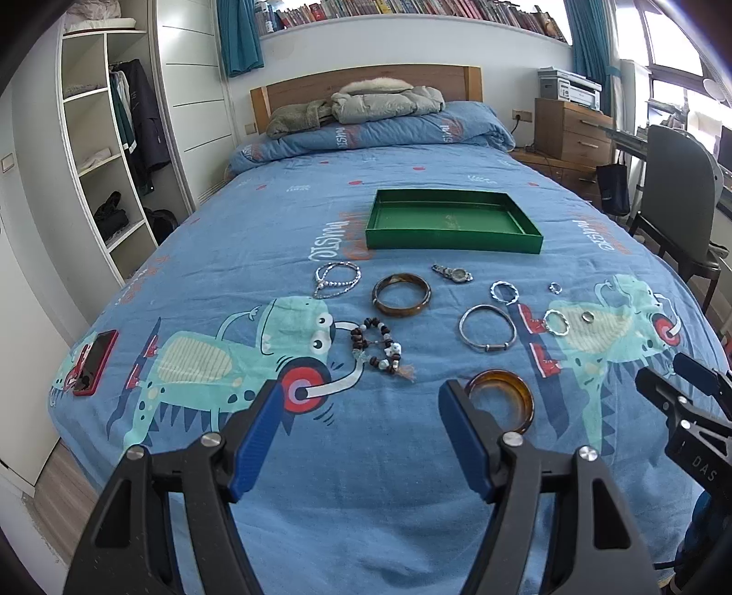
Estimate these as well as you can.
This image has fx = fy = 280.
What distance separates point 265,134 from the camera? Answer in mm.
Around 1289 mm
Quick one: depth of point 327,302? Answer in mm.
Around 373 mm
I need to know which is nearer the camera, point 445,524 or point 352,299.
Point 445,524
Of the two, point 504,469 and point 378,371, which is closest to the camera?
Point 504,469
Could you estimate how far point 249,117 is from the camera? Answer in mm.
Around 1592 mm
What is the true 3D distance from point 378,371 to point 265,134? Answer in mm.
Around 1548 mm
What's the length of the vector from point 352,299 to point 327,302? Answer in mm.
Around 33 mm
